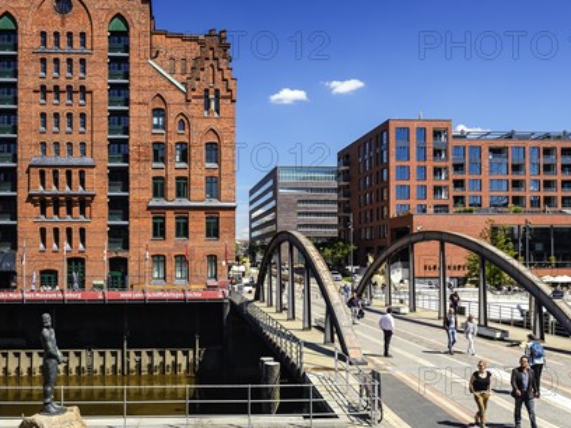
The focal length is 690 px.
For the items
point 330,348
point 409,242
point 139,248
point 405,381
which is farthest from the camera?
point 139,248

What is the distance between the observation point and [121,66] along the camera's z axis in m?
57.4

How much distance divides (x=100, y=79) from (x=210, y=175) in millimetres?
12122

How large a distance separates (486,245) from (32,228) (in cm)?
3855

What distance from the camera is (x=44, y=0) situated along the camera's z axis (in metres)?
56.2

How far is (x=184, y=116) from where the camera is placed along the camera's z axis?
57.7m

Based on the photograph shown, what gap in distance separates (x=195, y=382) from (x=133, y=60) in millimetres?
27900

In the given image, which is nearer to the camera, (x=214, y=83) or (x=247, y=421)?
(x=247, y=421)

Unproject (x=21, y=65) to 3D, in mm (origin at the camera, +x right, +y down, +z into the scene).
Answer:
(-21585, -12191, 55674)

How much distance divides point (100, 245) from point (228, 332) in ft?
52.5

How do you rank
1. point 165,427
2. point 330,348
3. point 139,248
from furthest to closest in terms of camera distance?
point 139,248
point 330,348
point 165,427

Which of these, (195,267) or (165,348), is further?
(195,267)

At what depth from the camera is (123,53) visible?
187 feet

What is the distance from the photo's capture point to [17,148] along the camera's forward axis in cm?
5604

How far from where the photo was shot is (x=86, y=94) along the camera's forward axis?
186ft

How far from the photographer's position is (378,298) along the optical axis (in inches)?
2209

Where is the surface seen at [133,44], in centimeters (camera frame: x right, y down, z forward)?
(-1269, -1421, 5697)

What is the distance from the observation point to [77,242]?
56.2 m

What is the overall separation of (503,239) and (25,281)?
142 ft

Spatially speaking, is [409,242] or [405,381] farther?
[409,242]

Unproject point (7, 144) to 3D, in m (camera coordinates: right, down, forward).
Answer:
(-22.98, -5.73, 56.45)

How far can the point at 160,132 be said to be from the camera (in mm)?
57474

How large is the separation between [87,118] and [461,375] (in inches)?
1717
